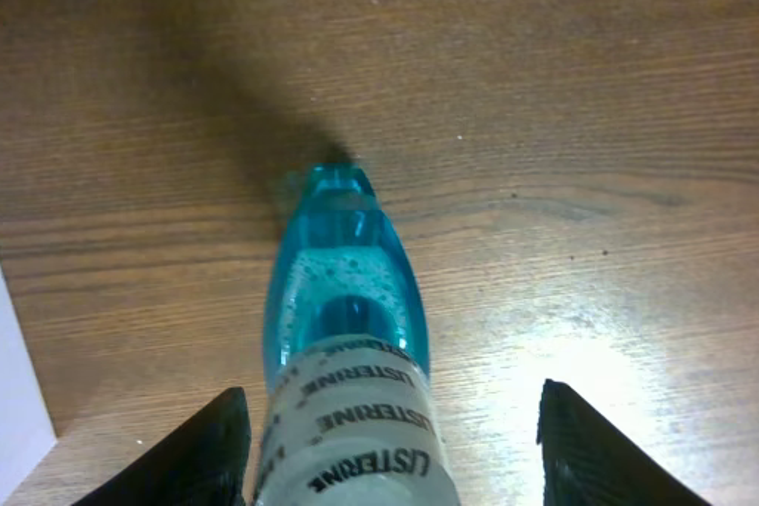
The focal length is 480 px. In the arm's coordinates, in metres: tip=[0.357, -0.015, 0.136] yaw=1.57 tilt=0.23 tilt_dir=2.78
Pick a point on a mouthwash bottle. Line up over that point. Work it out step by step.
Mouthwash bottle: pixel (349, 441)
Spot straight below the gripper: (355, 246)
Error right in the image ≈ -0.006 m
Error up in the image ≈ 0.012 m, after correcting for the viewing angle (in raw pixels, the point is below the landing spot)
Image right, in the arm's axes = (cos(yaw), sin(yaw)) = (cos(1.57), sin(1.57)) = (0.001, 1.000)
Image up, in the arm's axes = (-sin(yaw), cos(yaw)) = (-1.000, 0.001)
Move = error right * image right + error up * image up = -0.006 * (0.001, 1.000) + 0.012 * (-1.000, 0.001) = (-0.012, -0.006) m
New position = tip + move = (0.357, -0.015) + (-0.012, -0.006) = (0.345, -0.021) m
Length of the move = sqrt((-0.012)^2 + (-0.006)^2) = 0.013 m
Lined up before moving (within 0.02 m)? 0.013 < 0.02, so yes
